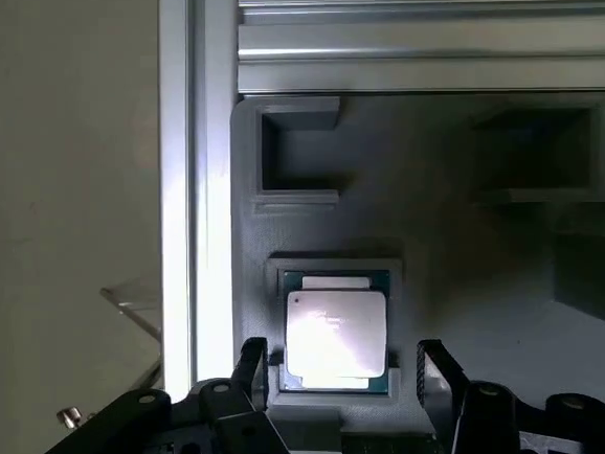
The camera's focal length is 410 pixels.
- Compare the depth of the spot at pixel (8, 253) and the cpu at (335, 332); which is closer to the camera?
- the cpu at (335, 332)
- In the actual world, the grey holder block at (457, 282) is how far from the cpu at (335, 332) (mm)? A rough figure will do. Say it as you would aloud.
- fifty-nine millimetres
- From the camera's viewpoint, is the spot at pixel (308, 287) closer in than the spot at pixel (582, 452)? Write 1 for yes and 0 for no.
- 0
- Distance of the spot at pixel (576, 24) relative to the spot at pixel (308, 452) (mm)? A rough figure will do. Say it as you would aloud.
- two hundred sixteen millimetres
- distance from camera to the grey holder block at (457, 282) (mm)? A rough figure will do. Say it as you would aloud.
- one hundred eighty-three millimetres
- What depth would a depth sensor at the camera report for the spot at pixel (308, 452) (mm)? A rough figure will do. Say it as you would aloud.
- one hundred sixty-five millimetres
- i need the depth for the spot at pixel (576, 24)
In mm, please. A rough figure will do. Say it as you would aloud.
- one hundred eighty-two millimetres
- Where along the depth axis is the spot at pixel (72, 277), counting from the camera (mm)? A rough figure will do. Say it as you would aloud.
- nine hundred eighty-four millimetres
